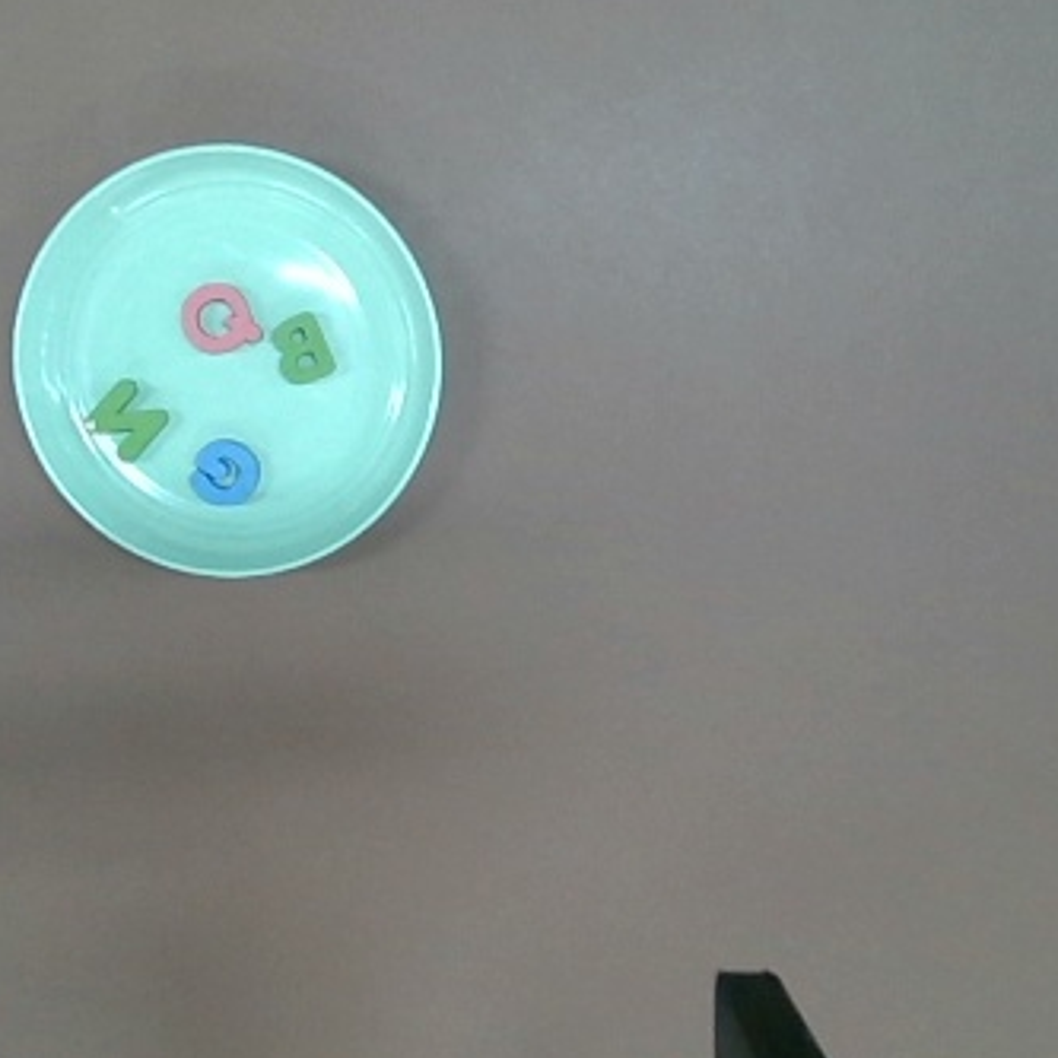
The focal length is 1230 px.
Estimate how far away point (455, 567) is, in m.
0.609
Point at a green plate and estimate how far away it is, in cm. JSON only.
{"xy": [223, 319], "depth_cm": 58.6}
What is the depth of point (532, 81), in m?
0.568
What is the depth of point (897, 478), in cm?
59.8
